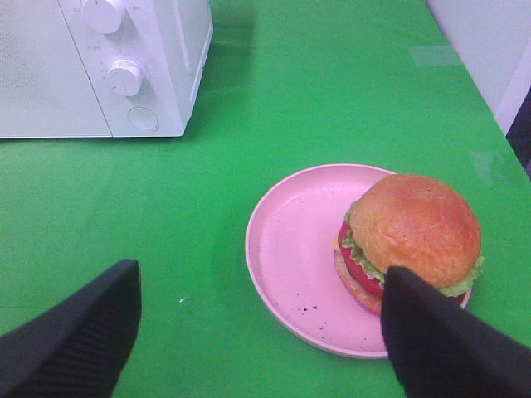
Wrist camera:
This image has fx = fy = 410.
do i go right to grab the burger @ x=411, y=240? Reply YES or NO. YES
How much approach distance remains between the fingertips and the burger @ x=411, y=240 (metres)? 0.17 metres
